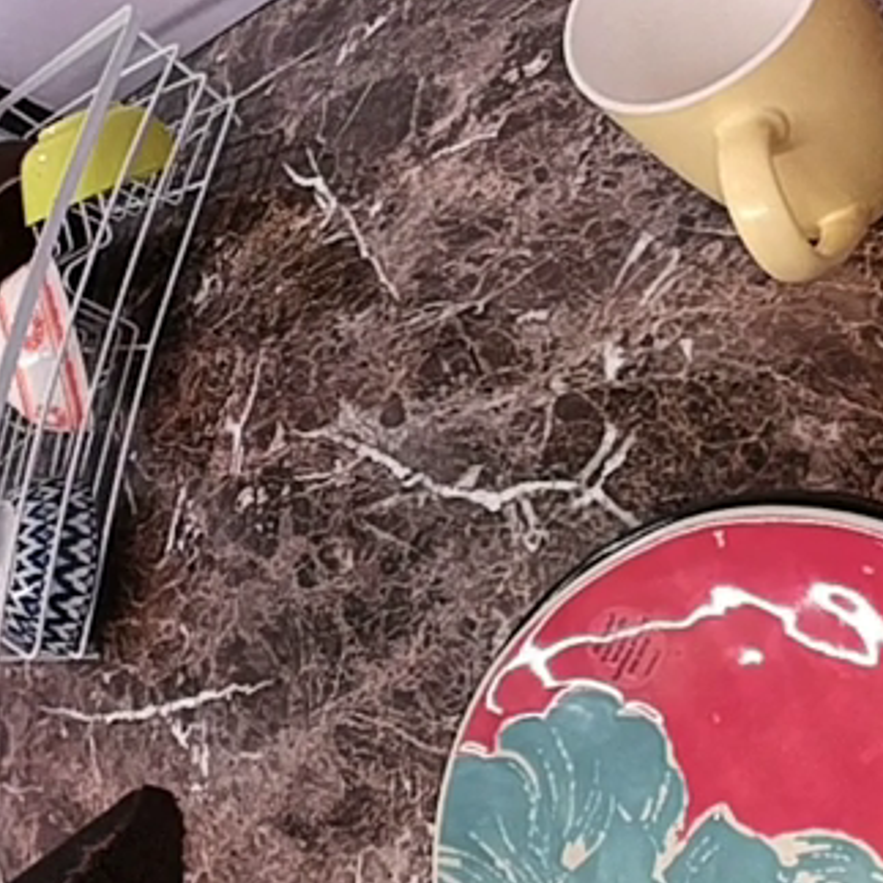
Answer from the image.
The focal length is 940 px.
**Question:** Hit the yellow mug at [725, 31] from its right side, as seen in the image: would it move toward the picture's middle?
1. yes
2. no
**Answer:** 1

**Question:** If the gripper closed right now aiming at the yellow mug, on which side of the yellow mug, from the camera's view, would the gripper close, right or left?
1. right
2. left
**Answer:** 2

